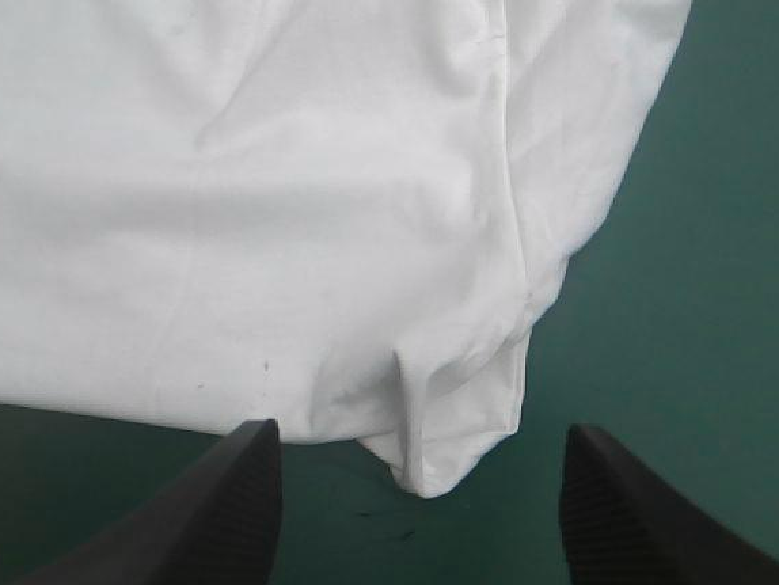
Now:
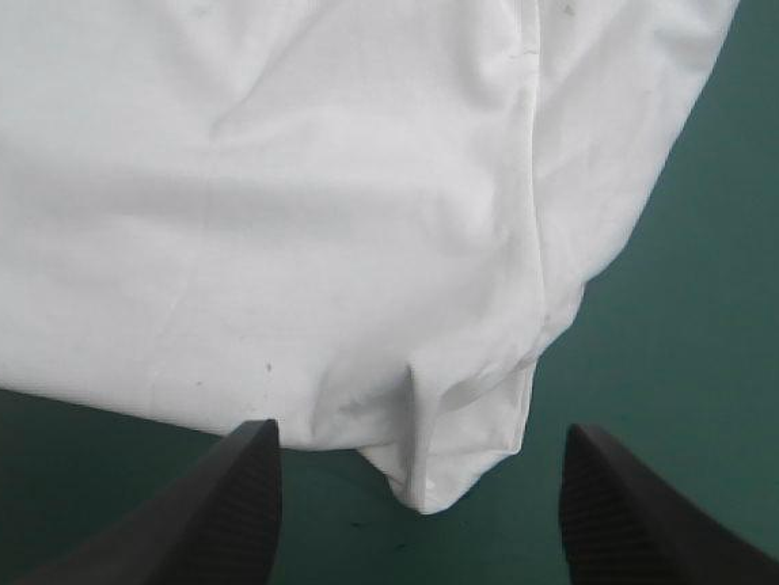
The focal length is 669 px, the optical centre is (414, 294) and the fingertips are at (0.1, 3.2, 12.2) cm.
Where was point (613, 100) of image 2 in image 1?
[583, 75]
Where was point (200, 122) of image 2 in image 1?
[184, 135]
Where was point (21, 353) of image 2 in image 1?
[29, 369]
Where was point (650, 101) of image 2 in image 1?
[619, 72]
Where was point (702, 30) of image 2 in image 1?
out of view
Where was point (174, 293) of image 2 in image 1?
[171, 302]
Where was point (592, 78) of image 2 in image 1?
[560, 55]
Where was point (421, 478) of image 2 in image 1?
[417, 462]
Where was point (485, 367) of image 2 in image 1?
[471, 348]
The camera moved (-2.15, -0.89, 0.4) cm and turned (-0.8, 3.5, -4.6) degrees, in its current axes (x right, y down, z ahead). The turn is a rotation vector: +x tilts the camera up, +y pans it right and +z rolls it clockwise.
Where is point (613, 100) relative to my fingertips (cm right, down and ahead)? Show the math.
Same point in image 1: (583, 75)
Lens distortion: small
With the camera's turn undone = (583, 75) rotated by (0.8, -3.5, 4.6) degrees = (558, 80)
Disparity in x = 558 - 613 = -55 px
Pixels from centre = 558 - 414 = 144 px
Depth = (focal length * move right - pixels from centre * move ahead) / disparity = (669 * (-2.15) - 144 * 0.4) / (-55) = (-1438.35 - 57.6) / (-55) = -1495.95 / (-55) = 27.2 cm
Right of the camera = (x - centre x) * depth / focal length = (613 - 414) * 27.2 / 669 = 8.1 cm
Down from the camera = (y - centre y) * depth / focal length = (100 - 294) * 27.2 / 669 = -7.9 cm
From the fingertips = (right, down, depth) - fingertips = (8.1, -7.9, 27.2) - (0.1, 3.2, 12.2) = (8.0, -11.1, 15.0) cm
Between the fingers? no
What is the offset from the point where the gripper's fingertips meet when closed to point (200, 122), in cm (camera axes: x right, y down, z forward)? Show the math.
Same point in image 1: (184, 135)
Lens distortion: small
With the camera's turn undone = (184, 135) rotated by (0.8, -3.5, 4.6) degrees = (151, 101)
Disparity in x = 151 - 200 = -49 px
Pixels from centre = 151 - 414 = -263 px
Depth = (focal length * move right - pixels from centre * move ahead) / disparity = (669 * (-2.15) - (-263) * 0.4) / (-49) = (-1438.35 - (-105.2)) / (-49) = -1333.15 / (-49) = 27.2 cm
Right of the camera = (x - centre x) * depth / focal length = (200 - 414) * 27.2 / 669 = -8.7 cm
Down from the camera = (y - centre y) * depth / focal length = (122 - 294) * 27.2 / 669 = -7.0 cm
From the fingertips = (right, down, depth) - fingertips = (-8.7, -7.0, 27.2) - (0.1, 3.2, 12.2) = (-8.8, -10.2, 15.0) cm
Between the fingers? no
